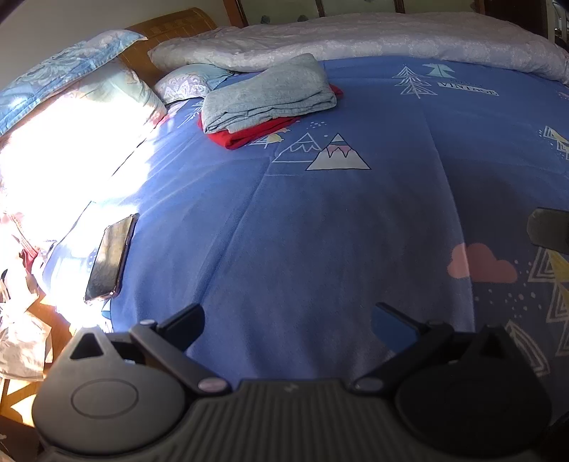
[INFO] distance from camera to the phone located at (111, 253): 349 mm
[INFO] estimated depth of the blue printed bedsheet located at (320, 220): 293 mm
[INFO] nearer of point (211, 296) and the folded red garment located at (249, 133): point (211, 296)
[INFO] farther target (the folded pale grey-blue garment located at (270, 96), the white quilt located at (373, 42)): the white quilt
[INFO] closest to lens, point (368, 124) or point (230, 267): point (230, 267)
